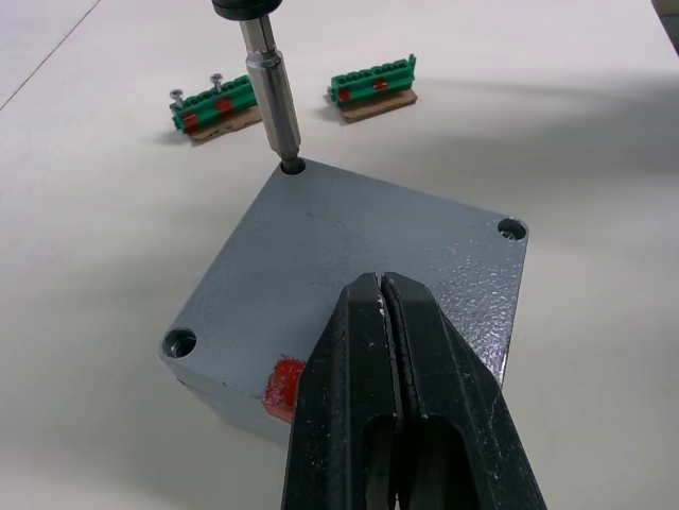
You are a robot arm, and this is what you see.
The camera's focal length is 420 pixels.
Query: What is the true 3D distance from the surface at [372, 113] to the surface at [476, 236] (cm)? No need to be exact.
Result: 12 cm.
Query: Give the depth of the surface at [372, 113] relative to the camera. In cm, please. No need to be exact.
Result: 21 cm.
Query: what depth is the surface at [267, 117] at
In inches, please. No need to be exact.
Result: 4 in.
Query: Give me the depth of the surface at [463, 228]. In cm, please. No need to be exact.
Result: 11 cm.
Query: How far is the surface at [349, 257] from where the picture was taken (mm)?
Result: 106 mm.
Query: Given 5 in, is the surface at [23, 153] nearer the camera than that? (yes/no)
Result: No.
